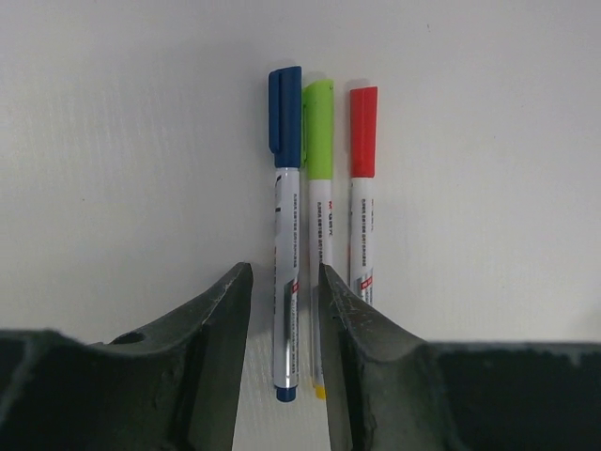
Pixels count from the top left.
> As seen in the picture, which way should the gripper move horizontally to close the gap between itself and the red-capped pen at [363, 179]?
Right
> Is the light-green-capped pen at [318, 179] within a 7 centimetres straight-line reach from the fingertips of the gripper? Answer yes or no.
Yes
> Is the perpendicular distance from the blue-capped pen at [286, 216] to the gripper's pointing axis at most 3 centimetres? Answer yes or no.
Yes
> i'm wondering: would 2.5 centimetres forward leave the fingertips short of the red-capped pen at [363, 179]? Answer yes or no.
Yes
